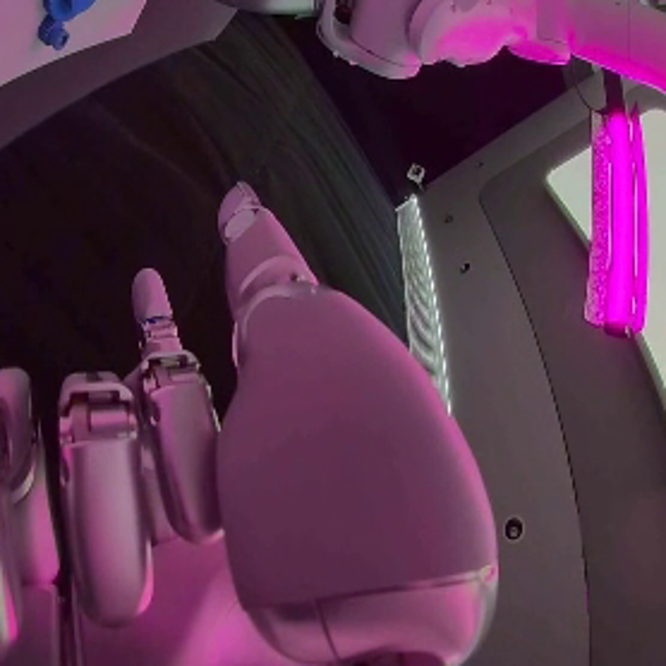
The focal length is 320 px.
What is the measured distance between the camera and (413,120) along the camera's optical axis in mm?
2771

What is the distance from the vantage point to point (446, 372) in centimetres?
183.7

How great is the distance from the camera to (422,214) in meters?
2.818

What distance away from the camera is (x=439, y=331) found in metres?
2.028

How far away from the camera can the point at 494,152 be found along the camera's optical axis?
8.890 feet

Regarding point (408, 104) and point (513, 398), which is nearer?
point (513, 398)

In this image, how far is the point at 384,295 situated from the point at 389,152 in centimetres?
149.4

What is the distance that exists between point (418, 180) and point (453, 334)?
1.632 meters

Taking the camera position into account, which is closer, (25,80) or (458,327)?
(25,80)

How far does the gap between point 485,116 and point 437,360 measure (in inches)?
82.18

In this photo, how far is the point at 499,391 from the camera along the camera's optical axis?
160.7 centimetres

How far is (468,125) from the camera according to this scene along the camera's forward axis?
278.6cm

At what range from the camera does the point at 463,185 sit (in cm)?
269.3

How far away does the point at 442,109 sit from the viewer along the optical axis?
270.4 cm

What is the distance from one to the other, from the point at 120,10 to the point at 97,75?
0.097 meters

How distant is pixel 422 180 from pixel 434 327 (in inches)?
61.56

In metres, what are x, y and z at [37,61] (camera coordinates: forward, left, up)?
(0.155, 0.232, 0.196)

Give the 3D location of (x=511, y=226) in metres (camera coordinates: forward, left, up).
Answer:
(2.147, -1.290, 0.584)

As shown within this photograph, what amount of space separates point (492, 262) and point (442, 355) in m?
0.650

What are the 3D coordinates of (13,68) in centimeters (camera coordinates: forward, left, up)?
(13.3, 23.3, 17.8)

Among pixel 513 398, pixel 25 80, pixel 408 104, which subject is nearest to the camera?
pixel 25 80

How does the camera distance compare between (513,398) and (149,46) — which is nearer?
(149,46)

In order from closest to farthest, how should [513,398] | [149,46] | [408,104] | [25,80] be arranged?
[25,80]
[149,46]
[513,398]
[408,104]
